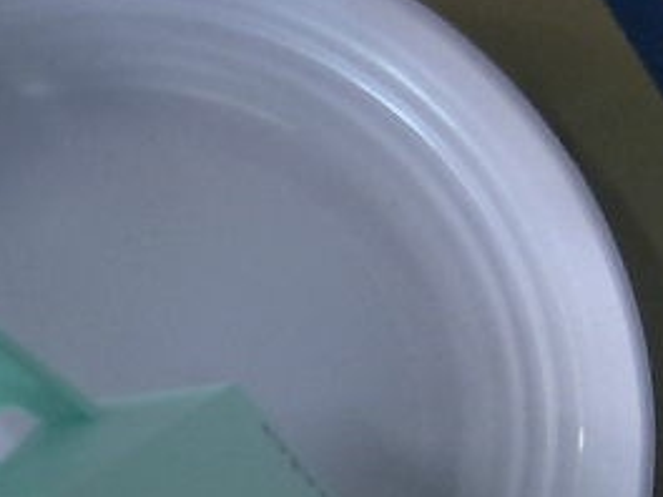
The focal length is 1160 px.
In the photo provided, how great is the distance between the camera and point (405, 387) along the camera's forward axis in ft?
0.77

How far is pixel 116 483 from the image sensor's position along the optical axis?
0.15 meters

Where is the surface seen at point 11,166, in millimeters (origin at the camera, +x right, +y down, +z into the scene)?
(-62, -16, 225)

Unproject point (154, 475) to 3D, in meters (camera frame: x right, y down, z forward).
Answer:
(-0.025, 0.032, 0.160)

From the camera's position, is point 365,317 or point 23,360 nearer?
point 23,360

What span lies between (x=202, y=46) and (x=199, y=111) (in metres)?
0.01

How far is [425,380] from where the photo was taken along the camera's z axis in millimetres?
233

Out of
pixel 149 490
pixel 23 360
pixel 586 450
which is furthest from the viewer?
pixel 586 450

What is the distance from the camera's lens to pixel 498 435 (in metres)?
0.23

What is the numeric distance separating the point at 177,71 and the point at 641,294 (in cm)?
10.1

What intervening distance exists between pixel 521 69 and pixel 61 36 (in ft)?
0.28

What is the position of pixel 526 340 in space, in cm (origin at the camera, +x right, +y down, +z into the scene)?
(3.7, 1.8, 22.5)

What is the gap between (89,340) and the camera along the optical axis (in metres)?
0.23

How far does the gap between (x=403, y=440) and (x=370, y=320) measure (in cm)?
2.6

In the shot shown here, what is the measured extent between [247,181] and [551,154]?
0.188 ft

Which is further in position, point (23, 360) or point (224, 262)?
point (224, 262)

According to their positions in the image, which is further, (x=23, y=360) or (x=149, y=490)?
(x=23, y=360)

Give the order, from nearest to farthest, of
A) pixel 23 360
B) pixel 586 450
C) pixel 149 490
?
pixel 149 490 → pixel 23 360 → pixel 586 450

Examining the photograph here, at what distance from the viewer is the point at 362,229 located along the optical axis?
0.749 feet

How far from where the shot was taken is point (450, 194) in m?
0.22

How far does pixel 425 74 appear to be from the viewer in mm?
213

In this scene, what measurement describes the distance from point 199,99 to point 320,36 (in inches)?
1.03

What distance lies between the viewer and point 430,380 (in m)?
0.23
